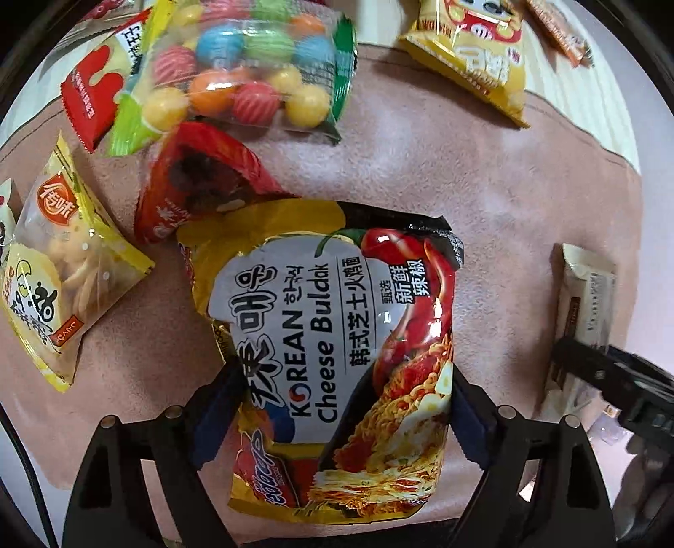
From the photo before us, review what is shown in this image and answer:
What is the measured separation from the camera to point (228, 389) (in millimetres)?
82

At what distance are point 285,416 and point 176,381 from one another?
0.09m

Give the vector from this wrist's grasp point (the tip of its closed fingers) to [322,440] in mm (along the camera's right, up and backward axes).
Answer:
(-6, -17, 56)

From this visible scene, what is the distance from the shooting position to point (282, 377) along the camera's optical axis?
0.253ft

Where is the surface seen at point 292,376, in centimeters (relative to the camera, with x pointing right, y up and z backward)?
(-1.6, -2.9, -7.7)

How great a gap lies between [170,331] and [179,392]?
39 mm

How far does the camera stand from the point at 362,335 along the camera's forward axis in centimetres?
7.8

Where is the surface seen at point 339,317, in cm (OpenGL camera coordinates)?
(0.0, -1.0, -7.9)

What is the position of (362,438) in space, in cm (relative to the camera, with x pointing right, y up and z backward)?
(0.7, -5.1, -7.5)

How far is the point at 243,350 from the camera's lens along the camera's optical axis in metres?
0.08

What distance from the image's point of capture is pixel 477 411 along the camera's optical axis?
0.227 feet

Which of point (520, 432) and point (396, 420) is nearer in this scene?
point (520, 432)

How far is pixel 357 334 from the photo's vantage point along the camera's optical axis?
7.8 centimetres

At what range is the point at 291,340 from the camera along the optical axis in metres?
0.08

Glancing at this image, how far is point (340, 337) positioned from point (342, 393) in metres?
0.02

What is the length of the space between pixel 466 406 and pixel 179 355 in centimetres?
14.0

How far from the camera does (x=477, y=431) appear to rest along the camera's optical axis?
0.210 feet

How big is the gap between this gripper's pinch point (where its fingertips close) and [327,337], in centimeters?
5.6

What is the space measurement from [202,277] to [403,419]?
0.09 metres

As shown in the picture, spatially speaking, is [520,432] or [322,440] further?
[322,440]

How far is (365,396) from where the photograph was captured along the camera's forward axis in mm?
77
